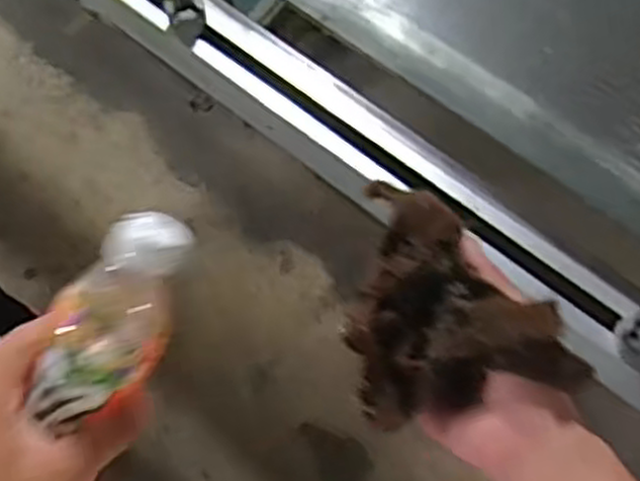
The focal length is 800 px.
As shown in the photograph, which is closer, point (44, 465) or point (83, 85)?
point (44, 465)

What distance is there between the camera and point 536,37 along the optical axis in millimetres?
821

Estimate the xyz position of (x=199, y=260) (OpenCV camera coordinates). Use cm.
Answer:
(-24.3, 4.1, 160.7)

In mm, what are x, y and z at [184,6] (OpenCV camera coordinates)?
(-133, -230, 776)

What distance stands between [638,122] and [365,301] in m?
0.422

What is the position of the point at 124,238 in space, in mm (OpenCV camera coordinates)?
(-98, -1, 401)

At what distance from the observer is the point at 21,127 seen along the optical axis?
5.606 feet

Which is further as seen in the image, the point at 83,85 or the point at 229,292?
the point at 83,85

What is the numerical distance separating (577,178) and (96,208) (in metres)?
1.147

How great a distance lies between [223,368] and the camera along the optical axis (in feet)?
5.203

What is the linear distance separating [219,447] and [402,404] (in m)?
1.138

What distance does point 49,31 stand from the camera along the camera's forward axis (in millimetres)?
1763

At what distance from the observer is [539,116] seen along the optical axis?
797mm

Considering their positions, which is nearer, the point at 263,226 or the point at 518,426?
the point at 518,426

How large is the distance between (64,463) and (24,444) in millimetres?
22

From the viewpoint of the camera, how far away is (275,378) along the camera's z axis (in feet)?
5.160

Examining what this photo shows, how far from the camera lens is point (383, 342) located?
48.7cm

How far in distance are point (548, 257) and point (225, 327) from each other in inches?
38.20

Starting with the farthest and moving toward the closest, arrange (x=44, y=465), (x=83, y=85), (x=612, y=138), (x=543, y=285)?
(x=83, y=85)
(x=612, y=138)
(x=543, y=285)
(x=44, y=465)

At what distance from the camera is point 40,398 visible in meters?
0.418

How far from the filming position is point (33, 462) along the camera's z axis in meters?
0.407

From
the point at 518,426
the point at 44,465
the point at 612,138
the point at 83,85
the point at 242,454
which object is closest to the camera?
the point at 44,465

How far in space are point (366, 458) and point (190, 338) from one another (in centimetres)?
41.6
